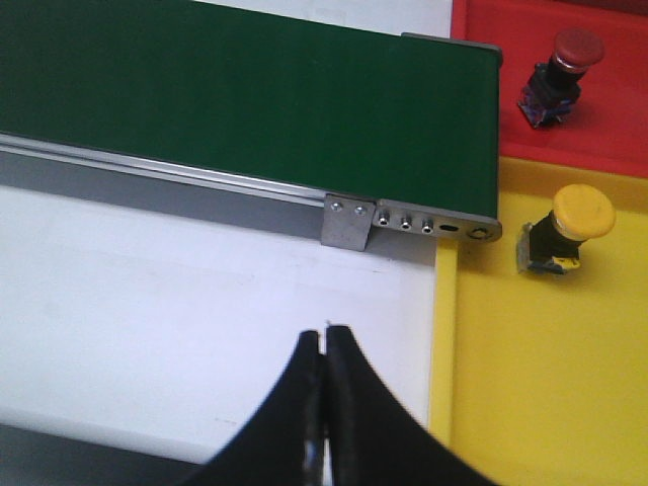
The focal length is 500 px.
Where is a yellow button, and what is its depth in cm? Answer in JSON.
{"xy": [583, 212], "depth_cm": 31.3}
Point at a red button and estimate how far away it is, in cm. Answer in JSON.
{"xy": [579, 48], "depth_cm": 37.6}
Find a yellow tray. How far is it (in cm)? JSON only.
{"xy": [539, 399], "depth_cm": 32.9}
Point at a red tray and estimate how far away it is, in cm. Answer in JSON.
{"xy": [603, 134], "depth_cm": 43.9}
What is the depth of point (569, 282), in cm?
37.1
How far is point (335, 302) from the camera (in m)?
0.356
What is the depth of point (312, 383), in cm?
8.8
